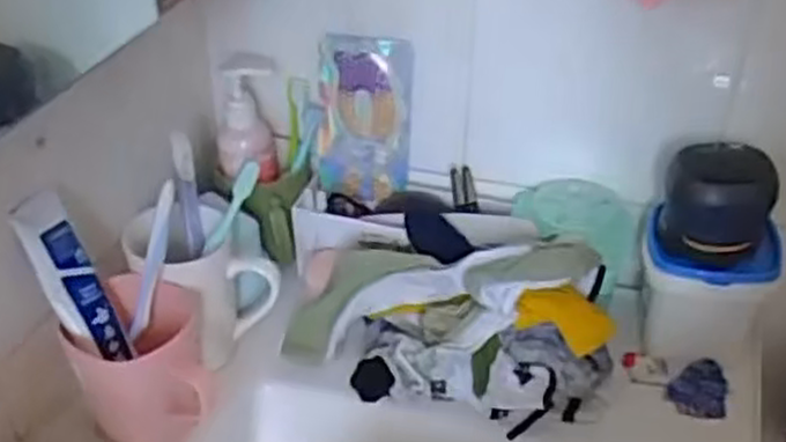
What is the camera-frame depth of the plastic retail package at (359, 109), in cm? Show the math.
Edges: (371, 36), (363, 204)
True size parallel to the image plane ~ 14.3 cm
Size in pixels = sqrt((371 - 363)**2 + (204 - 36)**2) = 168 px
Focal length ~ 870 px
Depth = focal length * true size / size in pixels = 870 * 14.3 / 168 = 74.1 cm
